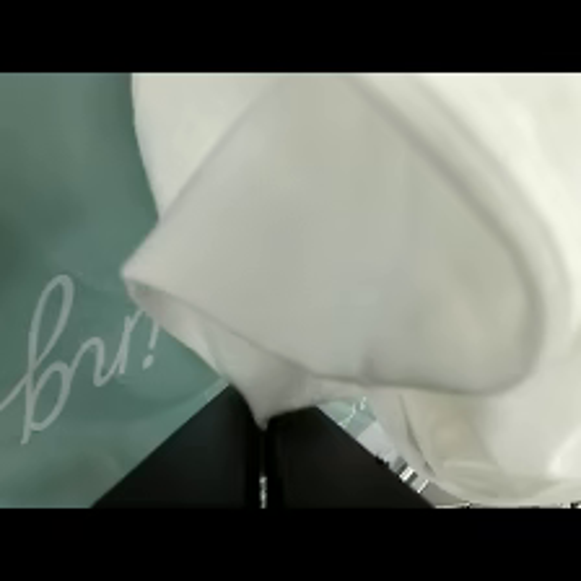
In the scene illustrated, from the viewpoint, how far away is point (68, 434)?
17.6 cm

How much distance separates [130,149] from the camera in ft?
0.51

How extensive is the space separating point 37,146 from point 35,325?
0.04 meters

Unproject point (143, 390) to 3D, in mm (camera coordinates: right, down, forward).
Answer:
(-39, 27, 190)

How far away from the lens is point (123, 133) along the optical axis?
0.500 ft

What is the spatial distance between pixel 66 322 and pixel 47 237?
0.02 m

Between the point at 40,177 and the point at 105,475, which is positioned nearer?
the point at 40,177

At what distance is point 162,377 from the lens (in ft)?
0.64

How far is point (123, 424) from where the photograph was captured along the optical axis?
18.9 cm

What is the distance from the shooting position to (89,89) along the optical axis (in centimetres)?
14.2

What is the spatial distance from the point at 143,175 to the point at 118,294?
0.109 ft

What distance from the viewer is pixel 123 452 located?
194 mm

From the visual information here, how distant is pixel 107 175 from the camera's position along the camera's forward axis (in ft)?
0.51

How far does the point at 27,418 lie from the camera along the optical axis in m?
0.16

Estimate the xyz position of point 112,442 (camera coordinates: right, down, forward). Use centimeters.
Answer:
(-4.8, 4.3, 18.9)

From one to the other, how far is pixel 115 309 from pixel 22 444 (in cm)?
4.3

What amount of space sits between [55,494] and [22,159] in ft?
0.32

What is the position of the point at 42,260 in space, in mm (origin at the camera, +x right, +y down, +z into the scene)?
(-55, -10, 151)

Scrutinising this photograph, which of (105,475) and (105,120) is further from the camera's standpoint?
(105,475)
